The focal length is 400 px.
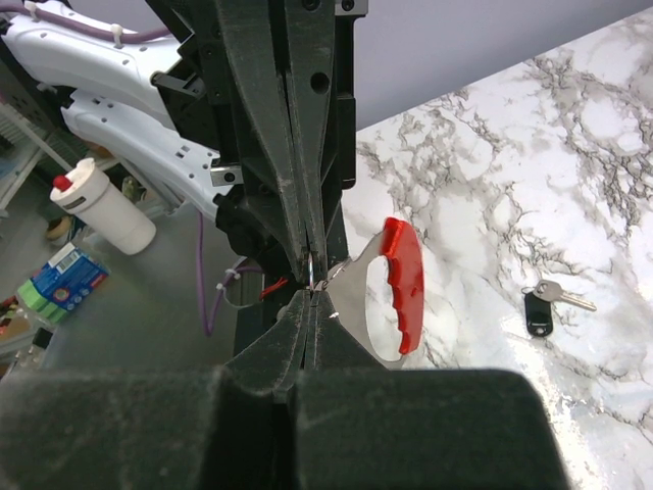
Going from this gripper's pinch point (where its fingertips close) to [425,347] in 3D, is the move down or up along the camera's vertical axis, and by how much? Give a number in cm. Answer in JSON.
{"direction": "down", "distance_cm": 8.1}

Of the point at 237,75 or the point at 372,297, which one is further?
the point at 372,297

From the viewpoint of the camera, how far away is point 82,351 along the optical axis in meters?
0.625

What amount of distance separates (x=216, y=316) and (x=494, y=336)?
35.6 cm

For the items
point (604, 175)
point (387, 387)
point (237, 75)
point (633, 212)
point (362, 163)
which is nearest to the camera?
point (387, 387)

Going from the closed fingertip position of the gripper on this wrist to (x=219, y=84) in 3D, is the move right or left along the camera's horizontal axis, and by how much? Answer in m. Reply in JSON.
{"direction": "left", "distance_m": 0.044}

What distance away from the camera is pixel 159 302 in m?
0.623

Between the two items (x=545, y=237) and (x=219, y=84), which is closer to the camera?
(x=219, y=84)

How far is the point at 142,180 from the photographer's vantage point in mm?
739

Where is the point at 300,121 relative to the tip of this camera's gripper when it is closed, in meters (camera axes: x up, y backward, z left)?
(0.071, -0.014, 0.006)

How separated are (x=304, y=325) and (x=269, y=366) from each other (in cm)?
2.8

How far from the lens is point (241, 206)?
1.424ft

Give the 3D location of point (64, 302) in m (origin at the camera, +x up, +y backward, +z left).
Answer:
(-0.097, -0.691, 0.461)

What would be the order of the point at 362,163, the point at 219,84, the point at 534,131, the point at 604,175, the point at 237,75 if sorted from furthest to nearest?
the point at 362,163 → the point at 534,131 → the point at 604,175 → the point at 219,84 → the point at 237,75

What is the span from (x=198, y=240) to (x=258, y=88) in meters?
0.545

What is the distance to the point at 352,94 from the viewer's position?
20.8 cm

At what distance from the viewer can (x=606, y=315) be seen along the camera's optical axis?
1.151 feet

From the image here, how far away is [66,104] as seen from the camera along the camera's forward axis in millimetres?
418

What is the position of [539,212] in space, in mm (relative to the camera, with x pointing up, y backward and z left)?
(38, -446, -235)

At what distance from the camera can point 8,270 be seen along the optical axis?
2277 millimetres

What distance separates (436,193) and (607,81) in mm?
275

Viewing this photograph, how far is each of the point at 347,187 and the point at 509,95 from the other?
488 millimetres

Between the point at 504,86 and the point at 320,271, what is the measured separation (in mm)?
588

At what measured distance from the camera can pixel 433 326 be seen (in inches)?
16.27

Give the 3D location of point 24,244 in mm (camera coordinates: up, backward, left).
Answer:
(17, -2430, 1868)

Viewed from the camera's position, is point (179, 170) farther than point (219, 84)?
Yes

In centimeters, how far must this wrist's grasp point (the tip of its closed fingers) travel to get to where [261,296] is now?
39.3
